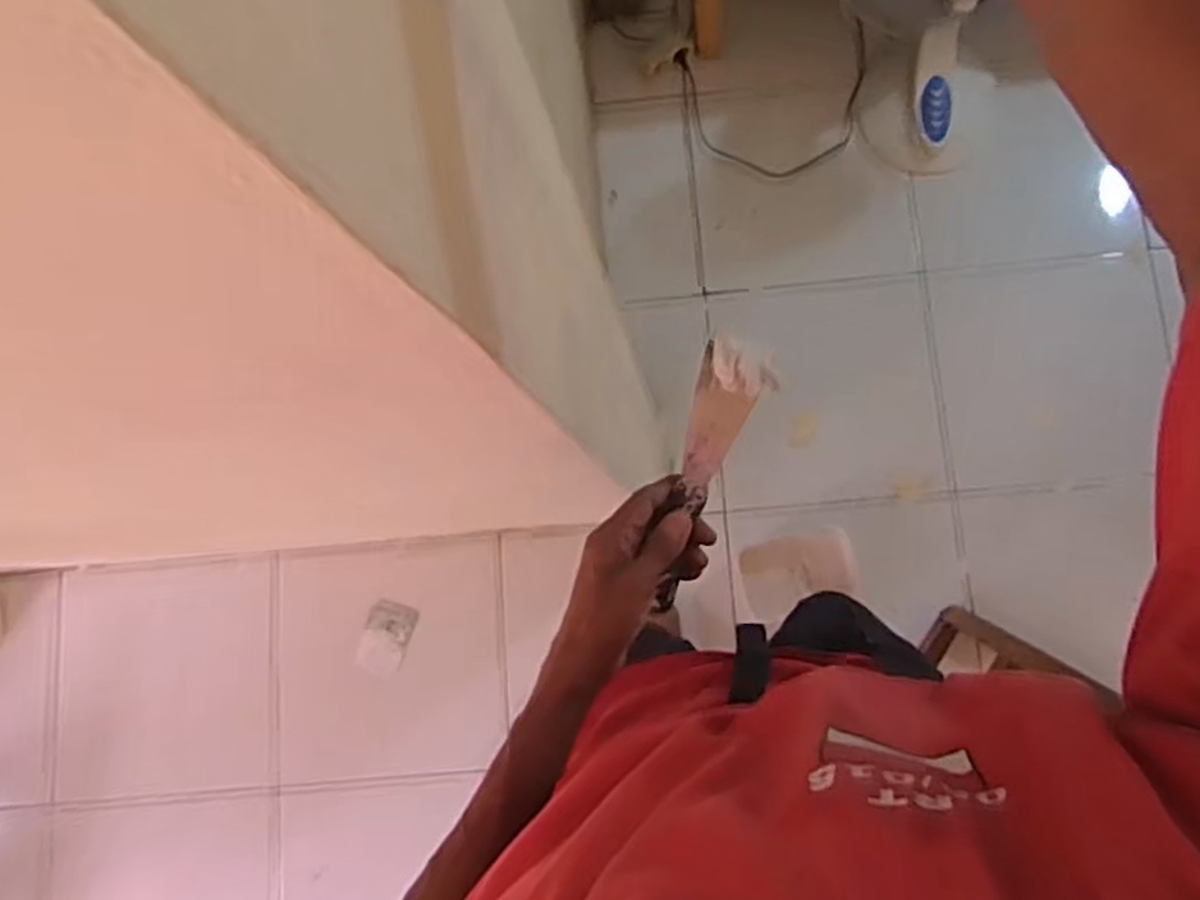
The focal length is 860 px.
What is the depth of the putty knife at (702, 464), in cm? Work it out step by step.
Opposite edges: (728, 341), (661, 614)
Actual span parallel to the image plane ~ 19.4 cm
Apparent span = sqrt((728 - 661)**2 + (614 - 341)**2) = 281 px
Depth = focal length * actual span / apparent span = 860 * 19.4 / 281 = 59.4 cm
